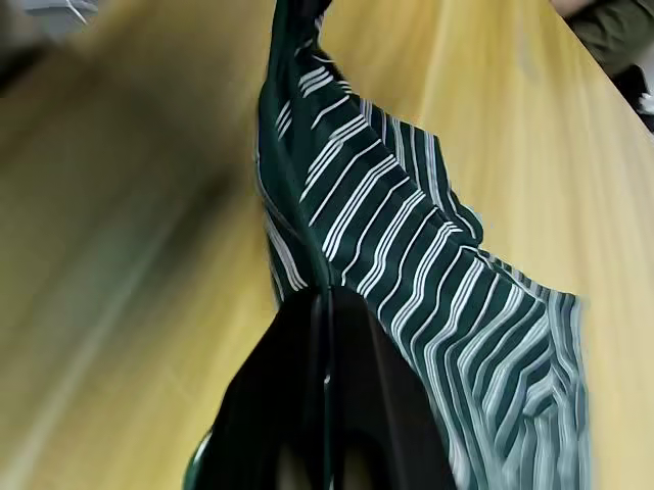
**Not the pixel distance, the real one: how far is the surface at (484, 359) from the surface at (584, 278)?**
~0.217 meters

**What's the distance from my viewpoint to the surface at (421, 328)?**
~0.207 meters

**What's the distance to the surface at (246, 181) from the camera position?**
~0.192 meters

